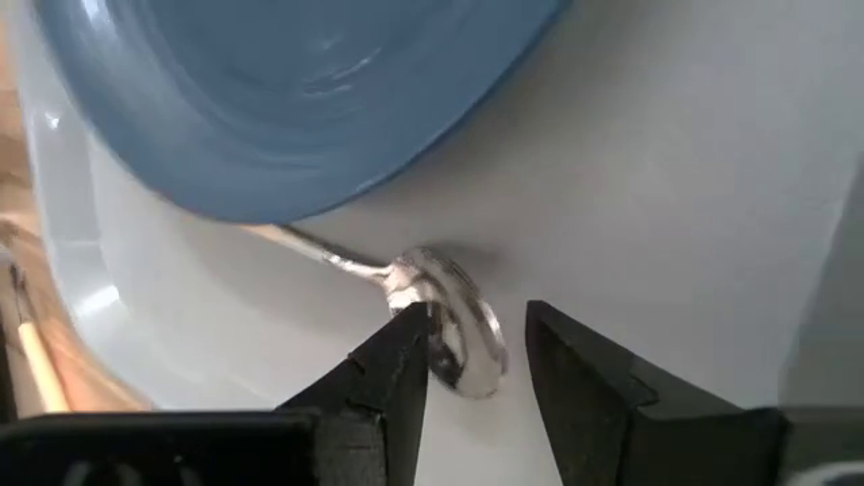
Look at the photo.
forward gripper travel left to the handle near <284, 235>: 6 centimetres.
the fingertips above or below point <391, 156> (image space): Below.
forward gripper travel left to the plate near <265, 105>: 6 centimetres.
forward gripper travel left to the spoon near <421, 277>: 2 centimetres.
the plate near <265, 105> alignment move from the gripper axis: Left: 7 centimetres, up: 5 centimetres.
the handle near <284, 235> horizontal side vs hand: Left.
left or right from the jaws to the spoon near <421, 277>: Left.
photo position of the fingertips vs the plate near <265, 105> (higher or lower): Lower.
